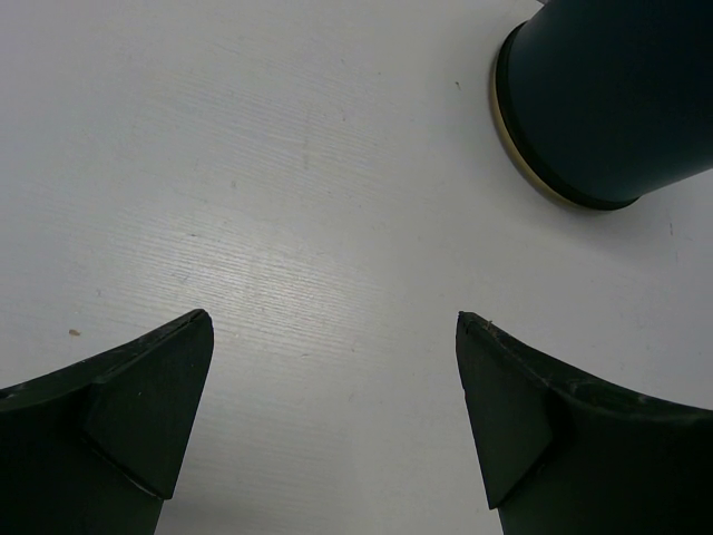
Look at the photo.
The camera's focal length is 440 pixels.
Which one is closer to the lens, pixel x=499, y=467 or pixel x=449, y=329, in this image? pixel x=499, y=467
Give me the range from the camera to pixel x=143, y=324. 0.302m
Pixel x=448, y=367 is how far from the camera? 0.375m
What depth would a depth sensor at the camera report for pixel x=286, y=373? 0.328m
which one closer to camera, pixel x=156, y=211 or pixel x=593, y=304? pixel x=156, y=211
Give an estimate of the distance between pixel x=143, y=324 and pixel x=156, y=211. 0.084m
